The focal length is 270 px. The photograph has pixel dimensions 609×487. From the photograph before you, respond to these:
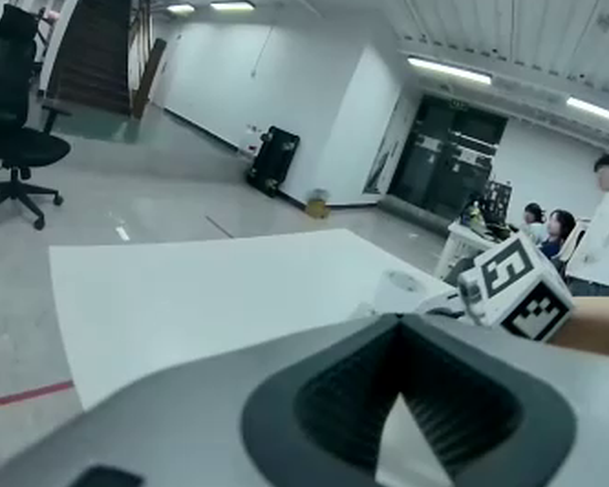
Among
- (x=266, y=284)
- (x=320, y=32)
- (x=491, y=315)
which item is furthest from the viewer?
(x=320, y=32)

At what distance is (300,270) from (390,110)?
3.891 metres

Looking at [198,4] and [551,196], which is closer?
[551,196]

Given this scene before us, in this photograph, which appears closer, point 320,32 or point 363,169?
point 320,32

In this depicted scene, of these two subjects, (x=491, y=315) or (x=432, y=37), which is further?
(x=432, y=37)

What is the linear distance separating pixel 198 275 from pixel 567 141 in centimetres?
447.3

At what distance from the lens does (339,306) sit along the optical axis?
52.4cm

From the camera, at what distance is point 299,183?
345.2 cm

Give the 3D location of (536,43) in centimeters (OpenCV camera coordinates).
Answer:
(215.7, -192.4, 155.7)

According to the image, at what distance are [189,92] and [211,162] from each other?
7.855ft

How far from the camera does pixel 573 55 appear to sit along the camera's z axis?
4.479ft

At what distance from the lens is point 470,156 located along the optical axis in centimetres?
336.8

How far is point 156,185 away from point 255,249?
2620 mm

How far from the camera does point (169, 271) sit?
46.8cm

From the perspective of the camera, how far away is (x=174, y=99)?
4952 millimetres

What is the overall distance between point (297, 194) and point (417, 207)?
6.278 ft

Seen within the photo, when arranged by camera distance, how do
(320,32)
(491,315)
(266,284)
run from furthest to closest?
(320,32) > (266,284) > (491,315)

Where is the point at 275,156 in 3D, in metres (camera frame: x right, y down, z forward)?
(-0.394, -1.054, 3.419)

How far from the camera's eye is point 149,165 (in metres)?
2.896

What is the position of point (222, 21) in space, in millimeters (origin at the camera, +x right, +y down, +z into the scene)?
(-1742, -3713, 4060)

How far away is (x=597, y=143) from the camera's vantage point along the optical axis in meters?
2.194

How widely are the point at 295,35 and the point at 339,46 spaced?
79.3cm

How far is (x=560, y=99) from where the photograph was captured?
2.173 meters
